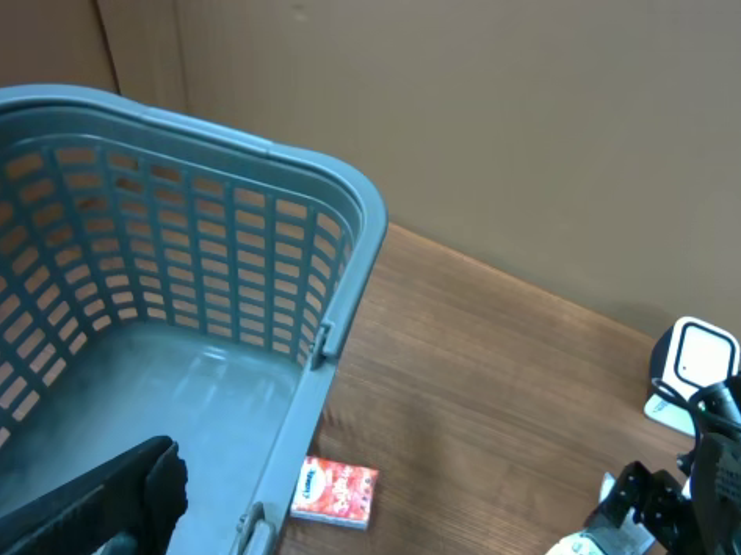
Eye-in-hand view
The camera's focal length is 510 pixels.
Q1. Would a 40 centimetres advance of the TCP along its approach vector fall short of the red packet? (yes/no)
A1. No.

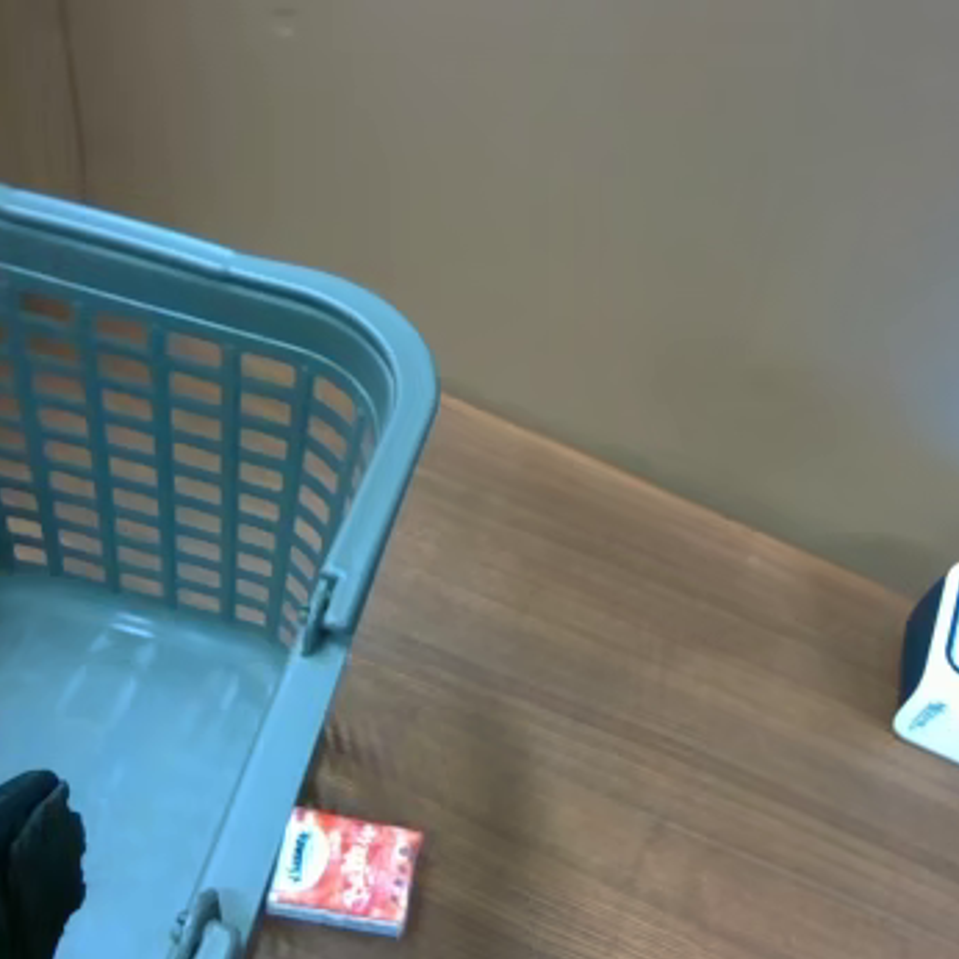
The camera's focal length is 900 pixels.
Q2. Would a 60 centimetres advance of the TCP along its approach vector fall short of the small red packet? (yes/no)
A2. No.

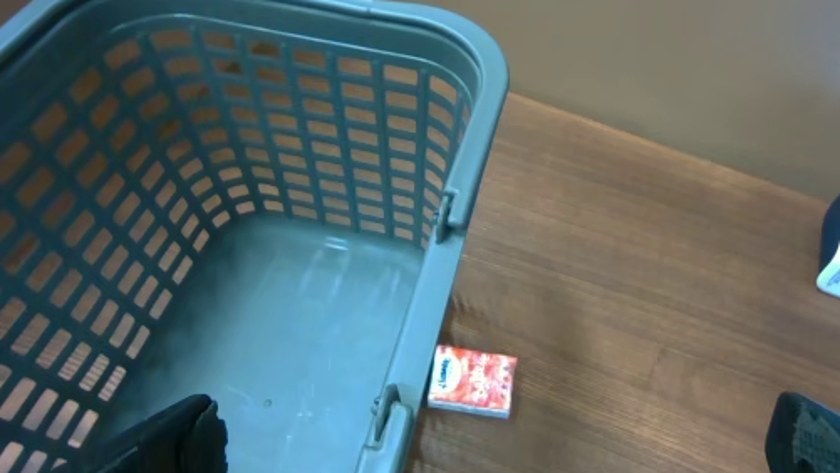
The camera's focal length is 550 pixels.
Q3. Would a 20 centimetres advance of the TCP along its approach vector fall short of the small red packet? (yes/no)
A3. Yes.

